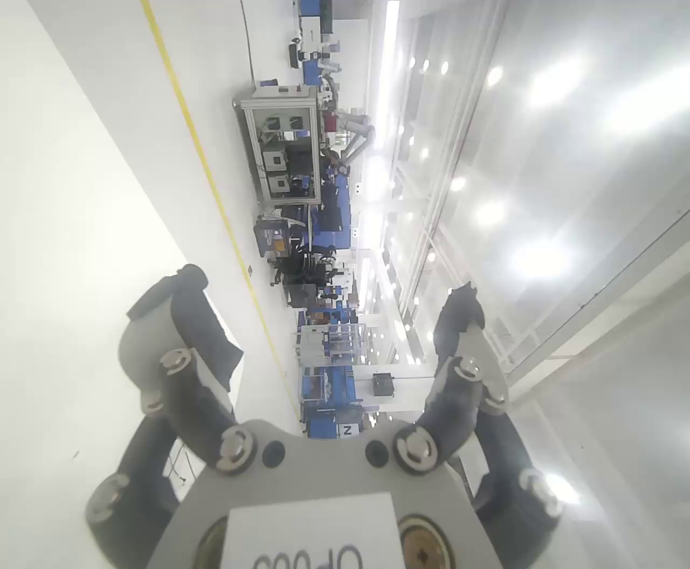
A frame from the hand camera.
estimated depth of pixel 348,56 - 16 feet
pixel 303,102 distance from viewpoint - 9 feet
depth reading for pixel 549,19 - 10 feet
